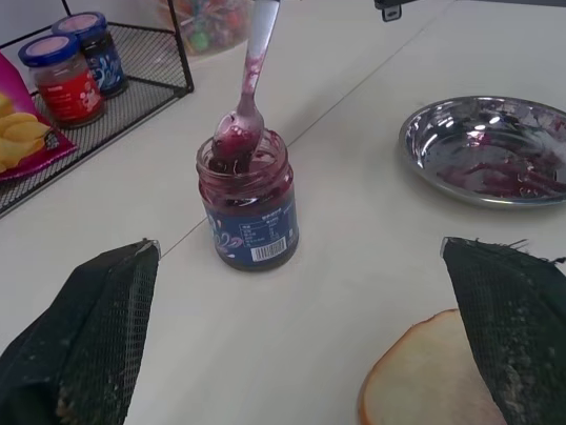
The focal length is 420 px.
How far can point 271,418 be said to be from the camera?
0.201 metres

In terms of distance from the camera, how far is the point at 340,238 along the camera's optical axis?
28.7 centimetres

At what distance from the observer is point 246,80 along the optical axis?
0.233 meters

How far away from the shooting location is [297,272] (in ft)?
0.878

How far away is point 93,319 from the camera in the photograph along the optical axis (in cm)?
6.4

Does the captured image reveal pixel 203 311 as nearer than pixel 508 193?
Yes

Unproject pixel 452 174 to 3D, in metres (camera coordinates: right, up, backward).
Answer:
(0.130, 0.029, -0.322)

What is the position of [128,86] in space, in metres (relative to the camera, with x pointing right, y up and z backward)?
(-0.186, 0.152, -0.497)

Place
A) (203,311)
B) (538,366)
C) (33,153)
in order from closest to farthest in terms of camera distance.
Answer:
1. (538,366)
2. (203,311)
3. (33,153)

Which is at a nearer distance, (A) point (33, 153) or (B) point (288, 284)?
(B) point (288, 284)

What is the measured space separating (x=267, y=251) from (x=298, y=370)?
0.236ft

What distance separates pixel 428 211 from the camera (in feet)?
0.973

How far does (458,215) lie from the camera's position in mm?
292

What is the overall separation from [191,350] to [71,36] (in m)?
0.349

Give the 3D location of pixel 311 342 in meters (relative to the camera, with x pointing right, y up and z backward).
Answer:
(0.016, -0.072, -0.230)

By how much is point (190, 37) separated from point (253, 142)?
359 mm

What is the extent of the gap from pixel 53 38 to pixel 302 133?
269 millimetres

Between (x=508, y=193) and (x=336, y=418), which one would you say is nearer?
(x=336, y=418)

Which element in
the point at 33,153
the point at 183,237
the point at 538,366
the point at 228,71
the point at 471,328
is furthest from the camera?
the point at 228,71

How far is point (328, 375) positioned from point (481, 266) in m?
0.149

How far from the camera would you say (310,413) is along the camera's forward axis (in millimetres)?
201

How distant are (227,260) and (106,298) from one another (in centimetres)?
20.0

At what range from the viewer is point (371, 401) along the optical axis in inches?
7.52
